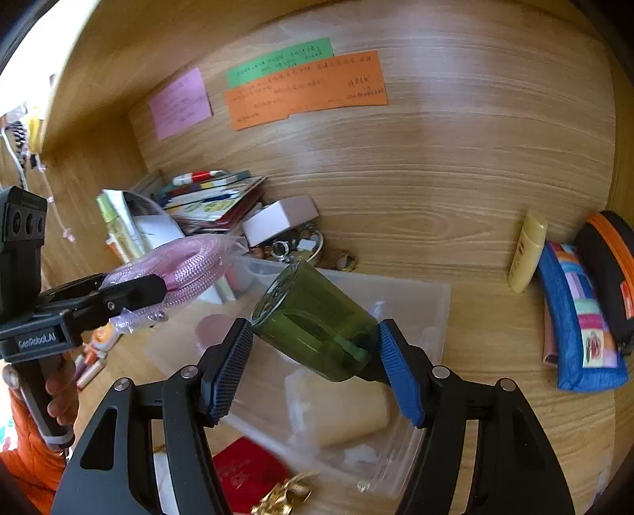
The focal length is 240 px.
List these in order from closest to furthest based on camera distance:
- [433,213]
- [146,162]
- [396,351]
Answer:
[396,351] < [433,213] < [146,162]

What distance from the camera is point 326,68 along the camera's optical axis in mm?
205

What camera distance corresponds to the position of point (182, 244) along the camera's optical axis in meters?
0.17

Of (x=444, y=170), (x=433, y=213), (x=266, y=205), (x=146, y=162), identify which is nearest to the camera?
(x=444, y=170)

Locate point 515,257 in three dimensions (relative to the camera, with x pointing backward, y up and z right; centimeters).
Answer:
(-22.6, 0.6, 25.1)

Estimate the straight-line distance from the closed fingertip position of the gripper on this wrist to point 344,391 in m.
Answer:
0.06

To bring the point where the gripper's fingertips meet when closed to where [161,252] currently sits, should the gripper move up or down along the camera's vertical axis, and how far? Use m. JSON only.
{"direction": "up", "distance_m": 0.044}

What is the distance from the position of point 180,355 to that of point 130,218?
0.612 ft

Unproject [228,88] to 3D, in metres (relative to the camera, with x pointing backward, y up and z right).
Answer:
(-0.253, 0.234, -0.115)

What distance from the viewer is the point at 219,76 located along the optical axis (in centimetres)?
24.1

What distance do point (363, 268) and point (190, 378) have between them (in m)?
0.30

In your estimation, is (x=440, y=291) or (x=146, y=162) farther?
(x=146, y=162)

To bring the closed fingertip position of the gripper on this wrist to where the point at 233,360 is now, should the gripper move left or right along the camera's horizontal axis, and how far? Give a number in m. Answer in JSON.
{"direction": "left", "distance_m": 0.032}

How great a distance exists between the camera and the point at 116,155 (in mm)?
326

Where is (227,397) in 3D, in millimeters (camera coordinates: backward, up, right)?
(-74, -48, -31)

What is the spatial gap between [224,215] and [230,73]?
197 mm

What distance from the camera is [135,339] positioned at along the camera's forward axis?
0.31 metres

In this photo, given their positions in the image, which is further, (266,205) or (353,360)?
(266,205)

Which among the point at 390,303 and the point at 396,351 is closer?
the point at 396,351

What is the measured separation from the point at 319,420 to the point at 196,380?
10.0 centimetres

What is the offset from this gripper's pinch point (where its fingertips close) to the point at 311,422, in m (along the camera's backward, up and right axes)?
(-0.002, -0.066, -0.003)

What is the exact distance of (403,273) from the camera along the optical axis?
31.8 cm

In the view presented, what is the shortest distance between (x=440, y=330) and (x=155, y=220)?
348 millimetres

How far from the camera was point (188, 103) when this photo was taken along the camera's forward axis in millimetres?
281

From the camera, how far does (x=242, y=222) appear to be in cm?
30.7

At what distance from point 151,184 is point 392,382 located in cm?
48.7

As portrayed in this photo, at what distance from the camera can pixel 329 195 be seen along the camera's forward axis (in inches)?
12.35
